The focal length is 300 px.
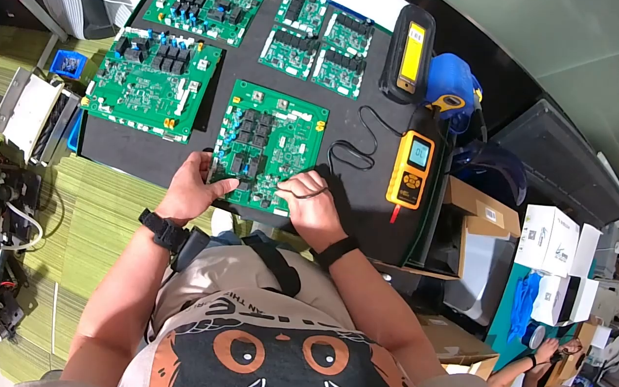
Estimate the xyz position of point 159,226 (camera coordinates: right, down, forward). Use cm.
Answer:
(-18.9, 4.2, 34.4)

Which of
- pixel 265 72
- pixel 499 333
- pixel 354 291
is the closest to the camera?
pixel 354 291

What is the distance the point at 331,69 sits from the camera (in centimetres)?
53.2

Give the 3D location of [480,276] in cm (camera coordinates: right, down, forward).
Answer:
(70.6, 33.3, 105.5)

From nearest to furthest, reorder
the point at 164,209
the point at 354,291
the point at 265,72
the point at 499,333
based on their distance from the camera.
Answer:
the point at 164,209 → the point at 354,291 → the point at 265,72 → the point at 499,333

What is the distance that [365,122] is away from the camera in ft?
1.82

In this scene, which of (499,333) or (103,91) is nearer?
(103,91)

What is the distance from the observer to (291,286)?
0.35 metres

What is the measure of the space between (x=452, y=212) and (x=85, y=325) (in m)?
1.07

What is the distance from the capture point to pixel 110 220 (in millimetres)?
1164

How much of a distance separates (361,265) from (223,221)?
95.9cm

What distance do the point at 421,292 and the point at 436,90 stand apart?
1083mm

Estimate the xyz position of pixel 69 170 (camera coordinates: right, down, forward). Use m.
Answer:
(-1.149, -0.115, 1.103)

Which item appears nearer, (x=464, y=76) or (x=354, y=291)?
(x=354, y=291)

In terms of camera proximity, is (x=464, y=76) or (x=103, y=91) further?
(x=464, y=76)

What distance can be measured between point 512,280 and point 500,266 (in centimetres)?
12.2

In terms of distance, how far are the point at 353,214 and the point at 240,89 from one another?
0.980 ft

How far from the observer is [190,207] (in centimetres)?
37.4

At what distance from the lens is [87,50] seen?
105.7 centimetres

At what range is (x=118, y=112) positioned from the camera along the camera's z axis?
39.4cm

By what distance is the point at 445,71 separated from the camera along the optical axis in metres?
0.51

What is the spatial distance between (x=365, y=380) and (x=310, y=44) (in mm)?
525

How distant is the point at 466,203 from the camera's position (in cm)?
69.9
